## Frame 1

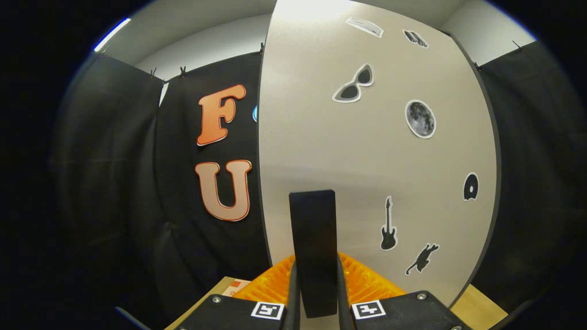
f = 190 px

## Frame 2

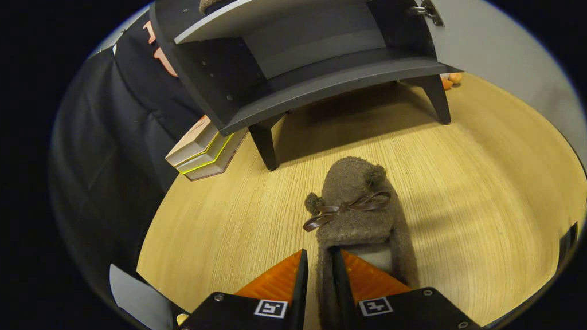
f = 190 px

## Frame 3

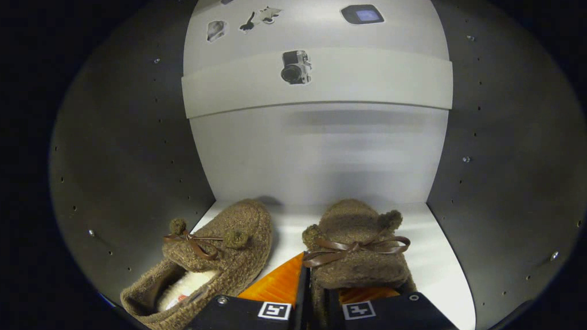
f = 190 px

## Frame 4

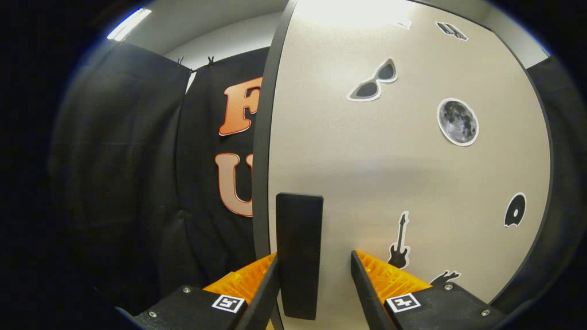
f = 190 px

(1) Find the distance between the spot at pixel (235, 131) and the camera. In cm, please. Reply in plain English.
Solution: It's roughly 65 centimeters from the lens.
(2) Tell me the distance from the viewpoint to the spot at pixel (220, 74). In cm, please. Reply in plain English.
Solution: Maybe 72 centimeters.
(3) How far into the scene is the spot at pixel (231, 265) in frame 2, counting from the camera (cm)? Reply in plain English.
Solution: Approximately 22 centimeters.
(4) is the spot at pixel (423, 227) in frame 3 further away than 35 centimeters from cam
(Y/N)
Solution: N
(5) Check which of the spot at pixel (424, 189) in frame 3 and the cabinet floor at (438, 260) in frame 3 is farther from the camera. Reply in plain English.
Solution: The spot at pixel (424, 189) in frame 3, by depth.
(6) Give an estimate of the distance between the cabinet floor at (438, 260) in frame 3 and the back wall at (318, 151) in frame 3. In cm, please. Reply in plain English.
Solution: It's about 20 centimeters.
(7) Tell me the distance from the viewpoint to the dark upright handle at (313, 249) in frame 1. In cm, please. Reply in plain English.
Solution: Close to 12 centimeters.
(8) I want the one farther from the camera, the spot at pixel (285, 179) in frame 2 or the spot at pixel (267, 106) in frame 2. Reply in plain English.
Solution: The spot at pixel (285, 179) in frame 2 sits farther back.
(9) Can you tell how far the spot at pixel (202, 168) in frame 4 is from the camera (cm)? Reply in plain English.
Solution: The camera is 71 centimeters from the spot at pixel (202, 168) in frame 4.
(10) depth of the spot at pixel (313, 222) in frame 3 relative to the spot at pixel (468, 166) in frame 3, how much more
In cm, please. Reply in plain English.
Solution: Approximately 11 centimeters.
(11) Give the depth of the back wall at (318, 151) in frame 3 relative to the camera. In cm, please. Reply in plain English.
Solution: Around 22 centimeters.
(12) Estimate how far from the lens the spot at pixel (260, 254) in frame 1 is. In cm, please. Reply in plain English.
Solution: I'd say 79 centimeters.
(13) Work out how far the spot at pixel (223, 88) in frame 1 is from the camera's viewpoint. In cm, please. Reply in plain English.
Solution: 85 centimeters, roughly.
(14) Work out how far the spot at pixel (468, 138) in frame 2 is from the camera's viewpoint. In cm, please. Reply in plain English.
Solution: The spot at pixel (468, 138) in frame 2 sits about 18 centimeters away.
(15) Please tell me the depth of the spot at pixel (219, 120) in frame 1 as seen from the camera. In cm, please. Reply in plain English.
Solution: It's 84 centimeters away.
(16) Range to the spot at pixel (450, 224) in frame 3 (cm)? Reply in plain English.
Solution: The camera is 15 centimeters from the spot at pixel (450, 224) in frame 3.
